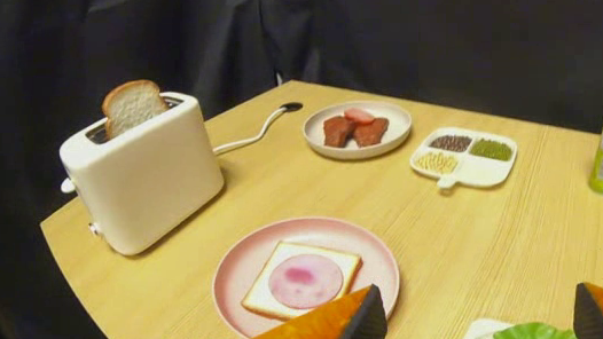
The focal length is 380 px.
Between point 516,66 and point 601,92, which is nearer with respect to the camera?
point 601,92

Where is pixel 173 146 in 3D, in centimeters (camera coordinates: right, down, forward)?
(-17.8, -3.0, 49.1)

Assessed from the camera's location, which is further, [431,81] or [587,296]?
[431,81]

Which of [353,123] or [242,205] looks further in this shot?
[353,123]

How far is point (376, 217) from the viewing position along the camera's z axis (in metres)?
0.493

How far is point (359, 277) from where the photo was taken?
0.396 metres

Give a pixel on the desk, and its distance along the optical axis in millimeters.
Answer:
(542, 227), 393 millimeters

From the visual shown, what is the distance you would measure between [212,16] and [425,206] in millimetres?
1030

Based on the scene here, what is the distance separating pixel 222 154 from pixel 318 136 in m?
0.194

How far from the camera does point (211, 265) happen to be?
0.470 m

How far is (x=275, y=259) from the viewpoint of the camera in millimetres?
422

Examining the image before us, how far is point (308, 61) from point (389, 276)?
101.4cm

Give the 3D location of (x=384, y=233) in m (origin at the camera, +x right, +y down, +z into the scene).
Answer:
(0.100, 0.092, 0.461)

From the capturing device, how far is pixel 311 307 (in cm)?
35.2

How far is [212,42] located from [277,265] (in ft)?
3.297

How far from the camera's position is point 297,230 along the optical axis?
46.1 cm

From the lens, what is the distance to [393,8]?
0.851 metres

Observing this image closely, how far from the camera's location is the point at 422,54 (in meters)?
0.853
